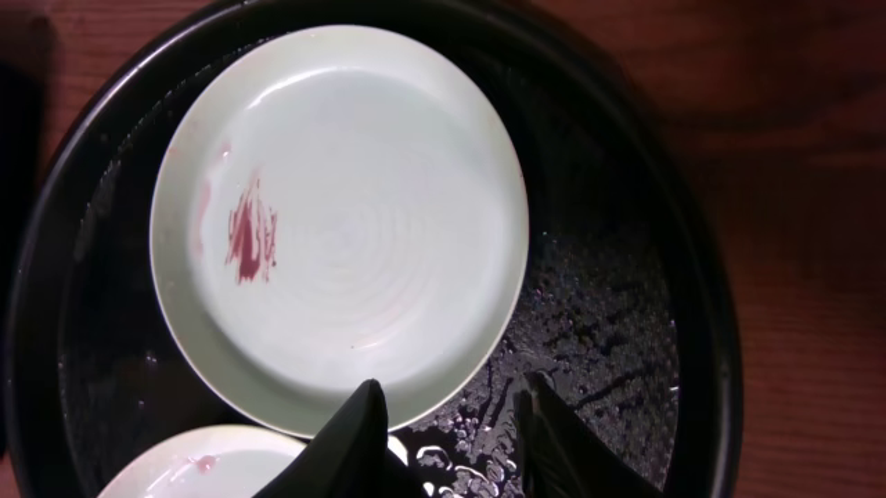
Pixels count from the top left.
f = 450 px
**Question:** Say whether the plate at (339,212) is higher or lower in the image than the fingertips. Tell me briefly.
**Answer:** In the image, the plate at (339,212) appears higher than the fingertips.

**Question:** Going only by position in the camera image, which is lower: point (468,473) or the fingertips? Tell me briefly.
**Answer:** Point (468,473) is lower in the camera image.

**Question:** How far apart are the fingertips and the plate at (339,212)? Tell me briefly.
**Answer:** 14.0 centimetres, roughly.

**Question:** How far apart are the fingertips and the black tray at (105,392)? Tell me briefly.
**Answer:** 24.3 centimetres, roughly.

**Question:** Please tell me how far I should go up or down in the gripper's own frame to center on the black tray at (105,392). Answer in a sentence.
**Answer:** It's 10.4 centimetres down.

